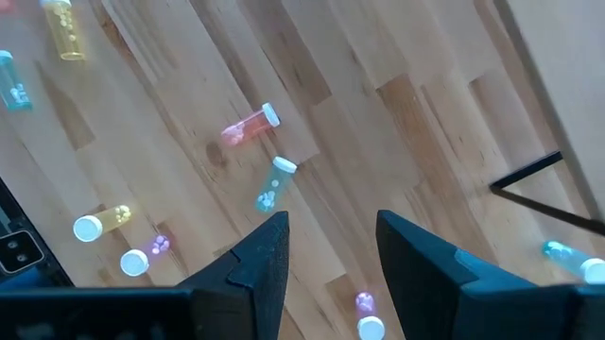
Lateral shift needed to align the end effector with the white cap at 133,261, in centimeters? 20.6 centimeters left, roughly.
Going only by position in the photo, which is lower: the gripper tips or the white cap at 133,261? In the photo, the white cap at 133,261 appears lower than the gripper tips.
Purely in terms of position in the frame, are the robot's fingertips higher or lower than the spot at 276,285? The robot's fingertips are higher in the frame.
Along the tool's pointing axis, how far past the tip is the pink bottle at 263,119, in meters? Approx. 0.253 meters.
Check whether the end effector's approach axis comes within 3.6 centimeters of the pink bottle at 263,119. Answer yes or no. no
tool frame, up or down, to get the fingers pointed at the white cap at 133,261 To aim directly at the white cap at 133,261, the end effector must shift, in its own frame, down.
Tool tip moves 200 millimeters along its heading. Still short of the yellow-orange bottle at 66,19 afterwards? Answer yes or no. yes
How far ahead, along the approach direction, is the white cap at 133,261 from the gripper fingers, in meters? Looks like 0.185 meters.
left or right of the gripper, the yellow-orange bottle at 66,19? Left, that's it.
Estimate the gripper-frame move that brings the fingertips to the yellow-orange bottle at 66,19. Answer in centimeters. Move the gripper 28.4 centimeters left, 9.6 centimeters up and 28.3 centimeters forward.
